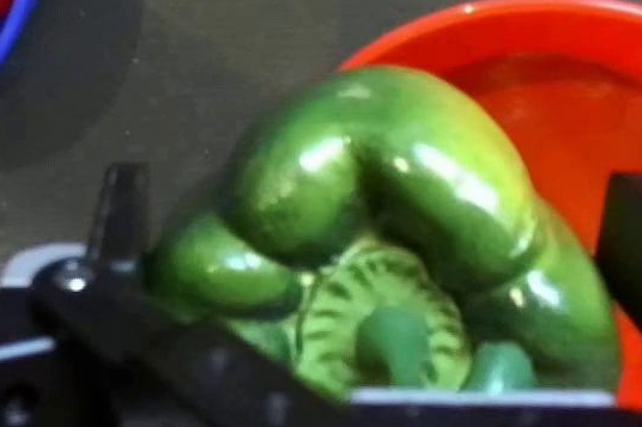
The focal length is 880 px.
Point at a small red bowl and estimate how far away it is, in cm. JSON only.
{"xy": [618, 91], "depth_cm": 22.9}
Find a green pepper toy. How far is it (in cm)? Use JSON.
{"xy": [374, 250], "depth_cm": 13.9}
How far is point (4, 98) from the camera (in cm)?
29.3
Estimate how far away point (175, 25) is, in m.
0.267
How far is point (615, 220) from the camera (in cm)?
16.0
